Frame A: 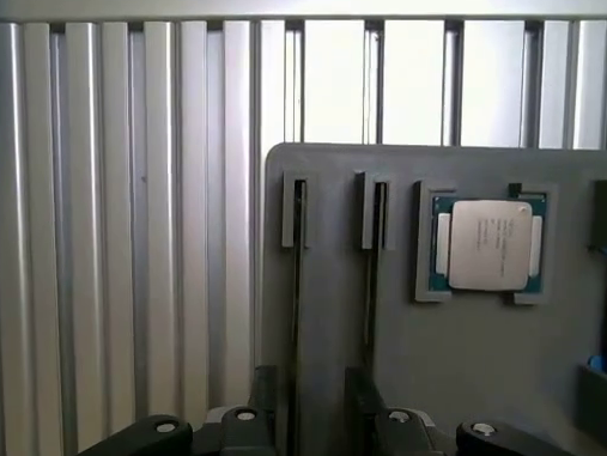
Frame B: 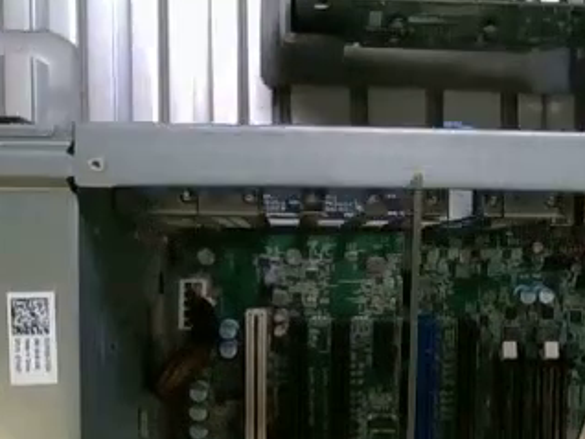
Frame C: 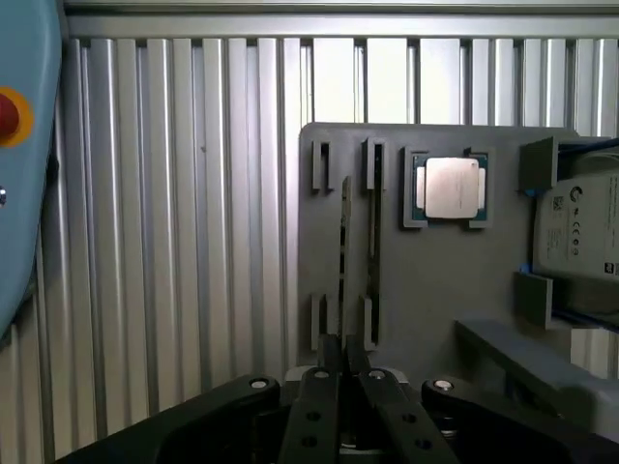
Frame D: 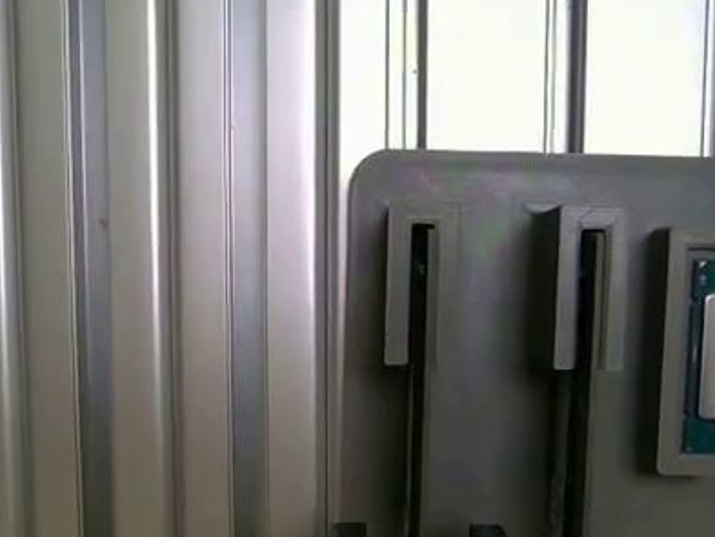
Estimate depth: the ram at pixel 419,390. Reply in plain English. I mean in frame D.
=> Maybe 6.4 inches.
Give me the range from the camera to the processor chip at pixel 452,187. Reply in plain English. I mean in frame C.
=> Somewhere near 10.2 inches.
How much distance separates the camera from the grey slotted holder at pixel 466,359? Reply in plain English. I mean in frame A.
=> 9.5 inches.
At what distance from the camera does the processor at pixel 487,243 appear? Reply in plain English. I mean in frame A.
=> Somewhere near 8.9 inches.
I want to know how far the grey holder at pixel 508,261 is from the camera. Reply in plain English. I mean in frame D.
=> About 6.9 inches.
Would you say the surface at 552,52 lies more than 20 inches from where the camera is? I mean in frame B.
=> no
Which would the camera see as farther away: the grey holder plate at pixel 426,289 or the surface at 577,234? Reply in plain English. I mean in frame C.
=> The farther one is the grey holder plate at pixel 426,289.
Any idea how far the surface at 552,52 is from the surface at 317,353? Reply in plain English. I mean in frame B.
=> Estimated: 7.7 inches.
